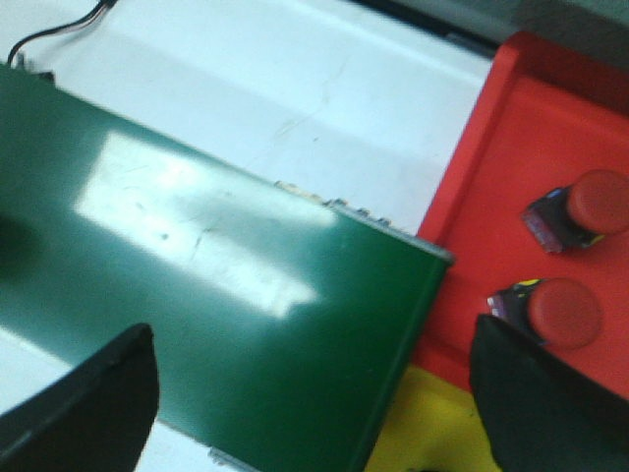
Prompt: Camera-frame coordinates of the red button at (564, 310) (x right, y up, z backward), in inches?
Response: (5.3, -1.8, -10.3)

